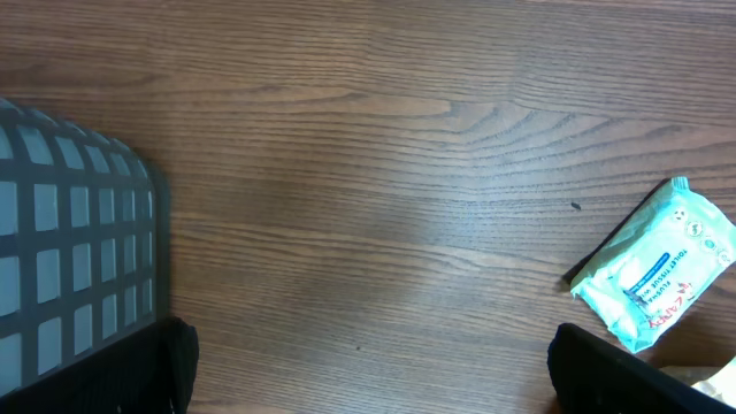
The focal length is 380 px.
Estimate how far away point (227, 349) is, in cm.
33.4
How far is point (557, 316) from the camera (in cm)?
31.1
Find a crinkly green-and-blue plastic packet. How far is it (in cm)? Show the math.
Position in the image: (665, 257)
Opposite edges: (604, 321), (713, 206)
Span in pixels = sqrt((713 - 604)^2 + (321 - 206)^2) = 158 px
Real span ≈ 12.0 cm
Distance from the camera = focal length * real span / span in pixels = 380 * 12.0 / 158 = 28.9 cm
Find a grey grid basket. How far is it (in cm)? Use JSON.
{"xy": [77, 193], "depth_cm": 21.2}
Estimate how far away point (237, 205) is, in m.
0.330
